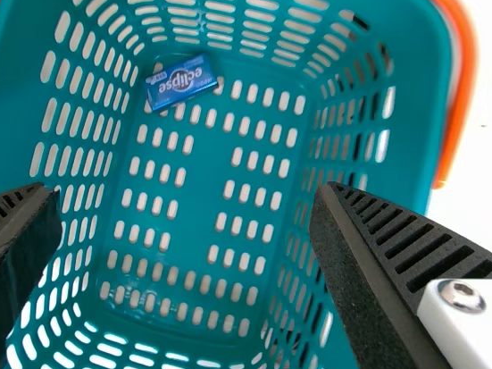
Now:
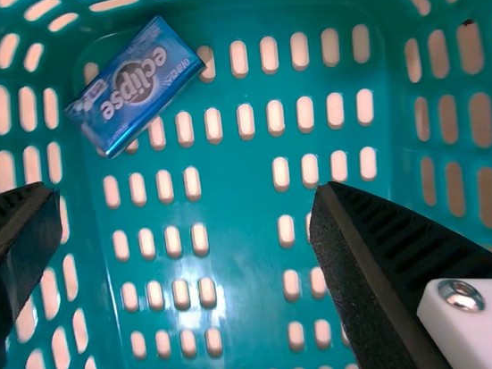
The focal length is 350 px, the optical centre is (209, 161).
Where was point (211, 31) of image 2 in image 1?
[227, 71]
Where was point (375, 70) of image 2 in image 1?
[302, 120]
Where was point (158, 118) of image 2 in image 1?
[184, 103]
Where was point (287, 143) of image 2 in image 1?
[245, 141]
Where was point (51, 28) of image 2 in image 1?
[153, 39]
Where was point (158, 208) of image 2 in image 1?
[164, 152]
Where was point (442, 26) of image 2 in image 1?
[328, 105]
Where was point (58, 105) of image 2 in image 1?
[137, 77]
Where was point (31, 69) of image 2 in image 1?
[135, 54]
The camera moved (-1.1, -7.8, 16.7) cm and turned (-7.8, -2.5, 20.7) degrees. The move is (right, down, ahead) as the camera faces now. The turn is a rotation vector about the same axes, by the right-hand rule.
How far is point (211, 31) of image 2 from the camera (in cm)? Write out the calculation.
In image 1: (227, 71)
Lens distortion: small
Without the rotation = (227, 71) rotated by (7.8, 2.5, -20.7) degrees = (200, 16)
Parallax in y = 16 - 31 = -15 px
Pixels from centre = 16 - 161 = -145 px
Depth = (focal length · move down - pixels from centre · move ahead) / parallax = (350 · (-7.8) - (-145) · 16.7) / (-15) = (-2730 - (-2421.5)) / (-15) = -308.5 / (-15) = 20.6 cm
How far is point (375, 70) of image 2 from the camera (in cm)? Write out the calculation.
In image 1: (302, 120)
Lens distortion: small
Without the rotation = (302, 120) rotated by (7.8, 2.5, -20.7) degrees = (291, 36)
Parallax in x = 291 - 375 = -84 px
Pixels from centre = 291 - 209 = 82 px
Depth = (focal length · move right - pixels from centre · move ahead) / parallax = (350 · (-1.1) - 82 · 16.7) / (-84) = (-385 - 1369.4) / (-84) = -1754.4 / (-84) = 20.9 cm
